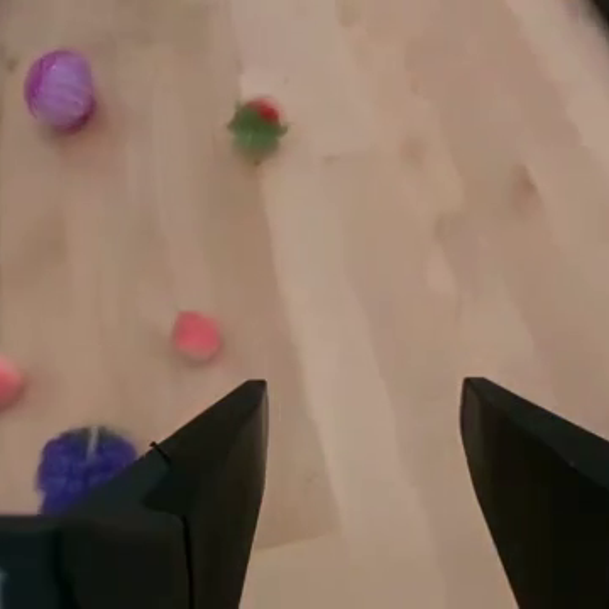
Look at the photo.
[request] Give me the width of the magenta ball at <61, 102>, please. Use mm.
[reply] 46
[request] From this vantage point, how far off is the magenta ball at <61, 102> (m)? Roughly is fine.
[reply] 0.39
